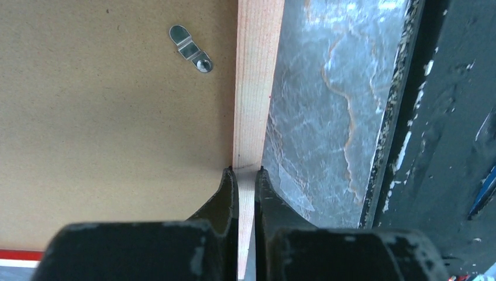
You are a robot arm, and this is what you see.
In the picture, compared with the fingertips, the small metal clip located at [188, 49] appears higher.
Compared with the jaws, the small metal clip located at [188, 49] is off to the left.
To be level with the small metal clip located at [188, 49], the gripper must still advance 0.021 meters.
